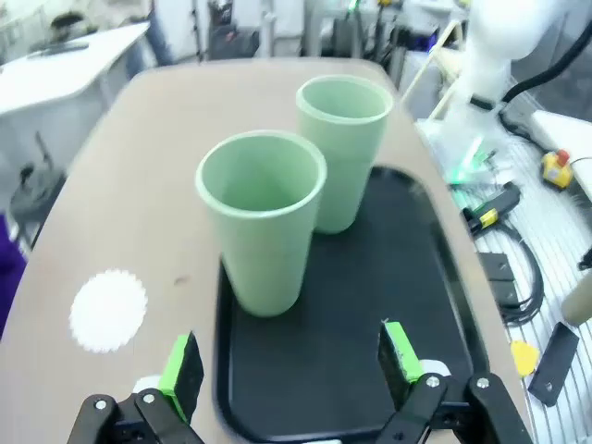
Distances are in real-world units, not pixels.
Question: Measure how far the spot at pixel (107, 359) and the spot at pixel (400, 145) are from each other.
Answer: 498 mm or so.

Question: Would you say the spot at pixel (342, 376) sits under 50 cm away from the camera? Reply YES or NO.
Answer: YES

